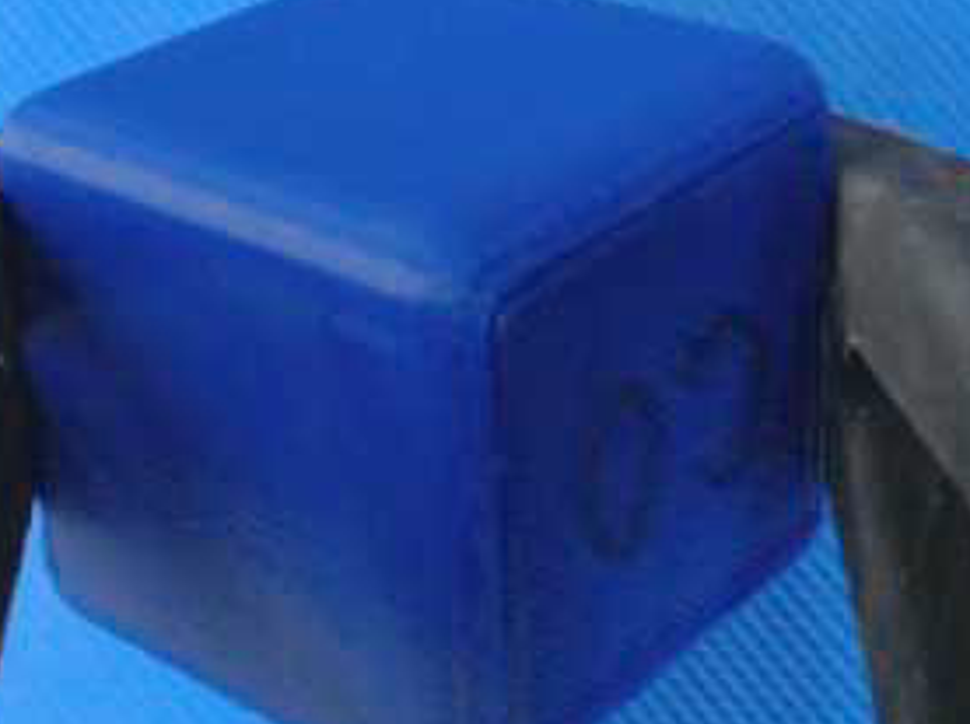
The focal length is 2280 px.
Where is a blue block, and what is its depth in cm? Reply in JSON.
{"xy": [418, 355], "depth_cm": 12.0}
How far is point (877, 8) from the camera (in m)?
0.19
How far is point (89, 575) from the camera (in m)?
0.15
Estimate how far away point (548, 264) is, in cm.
12.2
